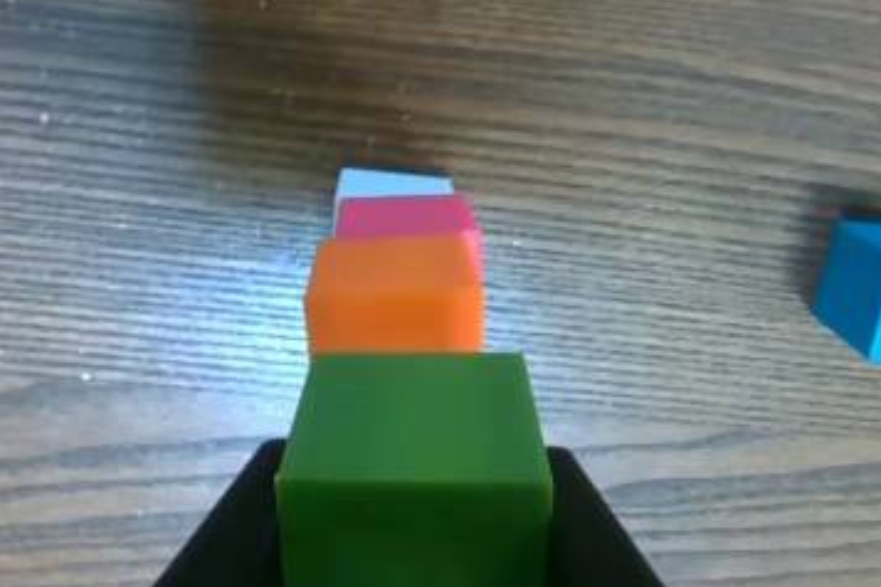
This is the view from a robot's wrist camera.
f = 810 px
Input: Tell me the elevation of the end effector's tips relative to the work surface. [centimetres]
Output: about 10.2 cm
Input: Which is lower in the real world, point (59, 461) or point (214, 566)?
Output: point (59, 461)
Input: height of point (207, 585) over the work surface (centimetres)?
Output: about 13.4 cm
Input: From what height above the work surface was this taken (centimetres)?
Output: about 18.8 cm
